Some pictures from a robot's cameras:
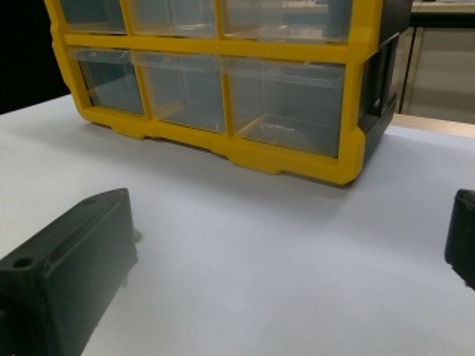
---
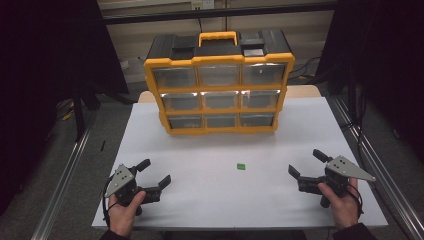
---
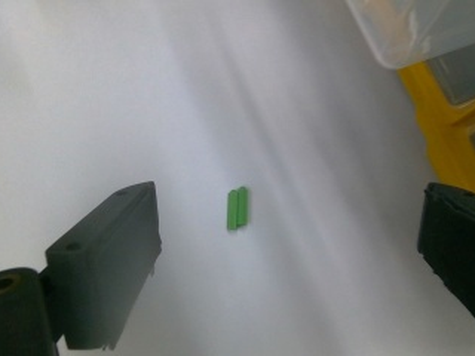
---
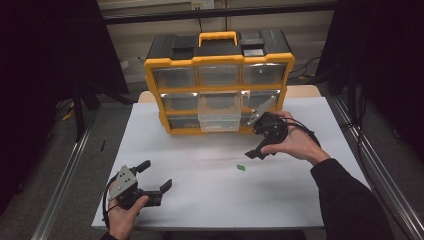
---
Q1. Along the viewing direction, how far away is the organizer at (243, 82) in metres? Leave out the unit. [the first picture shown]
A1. 0.301

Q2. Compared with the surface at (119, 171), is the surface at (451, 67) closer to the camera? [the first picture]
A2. no

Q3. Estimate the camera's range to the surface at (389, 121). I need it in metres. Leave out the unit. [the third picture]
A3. 0.226

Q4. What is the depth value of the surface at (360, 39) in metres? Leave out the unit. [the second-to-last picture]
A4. 0.243

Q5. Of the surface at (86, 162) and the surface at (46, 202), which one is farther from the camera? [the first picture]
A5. surface at (86, 162)

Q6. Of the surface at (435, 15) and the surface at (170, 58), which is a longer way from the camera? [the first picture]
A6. surface at (435, 15)

